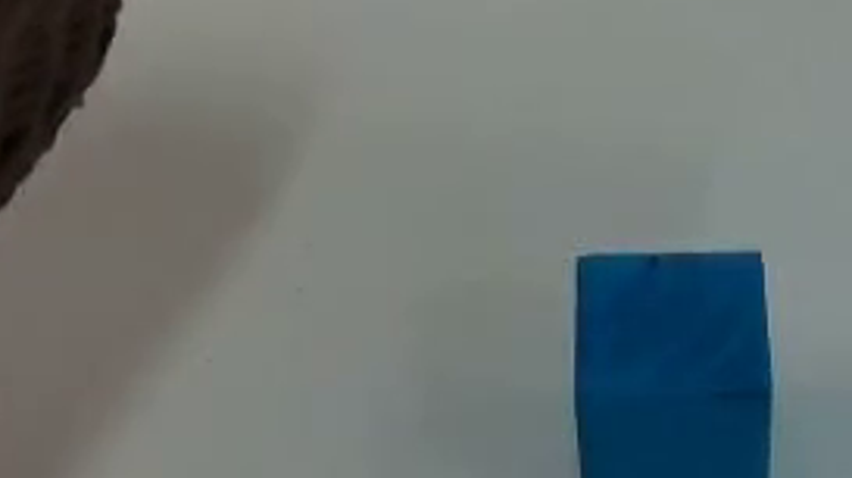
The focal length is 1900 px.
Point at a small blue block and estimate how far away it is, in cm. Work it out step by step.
Position in the image: (669, 326)
Edges: (575, 384), (769, 384)
Apparent size = 769 - 575 = 194 px
Real size: about 4.8 cm
Depth = focal length * real size / apparent size = 1900 * 4.8 / 194 = 47.0 cm
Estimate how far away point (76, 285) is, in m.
0.575
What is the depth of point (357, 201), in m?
0.594
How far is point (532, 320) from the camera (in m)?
0.556
